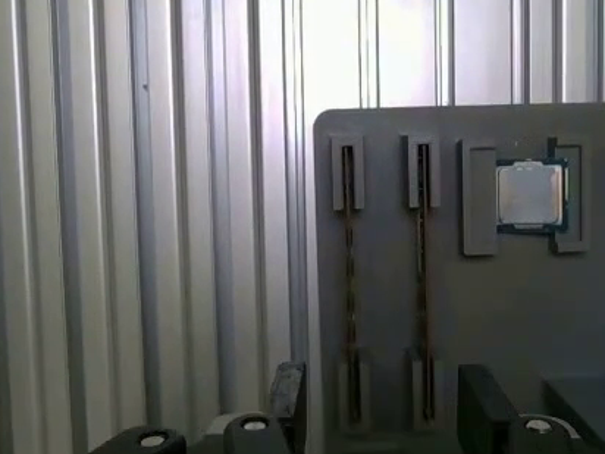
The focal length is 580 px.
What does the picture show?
A dark grey tray holding a square computer chip and two thin upright boards in slots sits against a ridged metallic surface, with black gripper fingers at the bottom edge.
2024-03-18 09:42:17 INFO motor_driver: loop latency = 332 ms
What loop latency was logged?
The logged loop latency was 332 ms.
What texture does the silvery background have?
It has long parallel ridges and grooves.
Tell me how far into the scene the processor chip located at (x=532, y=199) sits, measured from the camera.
Roughly 280 millimetres
